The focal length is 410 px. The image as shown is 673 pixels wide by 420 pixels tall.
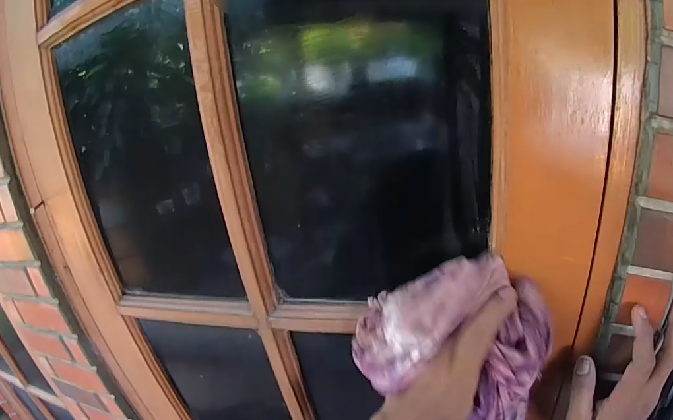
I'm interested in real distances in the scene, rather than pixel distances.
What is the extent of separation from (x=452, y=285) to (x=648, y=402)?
0.700 ft

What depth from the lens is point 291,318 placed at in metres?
0.38

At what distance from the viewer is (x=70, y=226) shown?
414 mm

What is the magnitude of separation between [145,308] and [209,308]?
98 mm

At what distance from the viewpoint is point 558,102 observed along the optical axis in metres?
0.24

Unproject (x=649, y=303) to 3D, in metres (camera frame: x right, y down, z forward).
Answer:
(0.251, 0.068, 0.250)

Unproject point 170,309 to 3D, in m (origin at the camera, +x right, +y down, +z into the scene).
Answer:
(-0.193, 0.107, 0.429)

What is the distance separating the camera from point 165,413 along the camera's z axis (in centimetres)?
54.1

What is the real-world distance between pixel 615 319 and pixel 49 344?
2.530 feet

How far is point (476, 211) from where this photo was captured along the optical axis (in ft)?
0.99

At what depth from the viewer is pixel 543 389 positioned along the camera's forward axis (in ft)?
1.08

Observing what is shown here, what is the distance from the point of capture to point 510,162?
266 millimetres

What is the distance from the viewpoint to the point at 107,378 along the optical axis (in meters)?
0.52

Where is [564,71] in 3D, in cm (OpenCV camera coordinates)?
(14.6, -9.8, 22.8)

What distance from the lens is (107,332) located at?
485mm

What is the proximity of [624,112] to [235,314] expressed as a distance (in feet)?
1.29

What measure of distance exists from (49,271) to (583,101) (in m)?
0.61
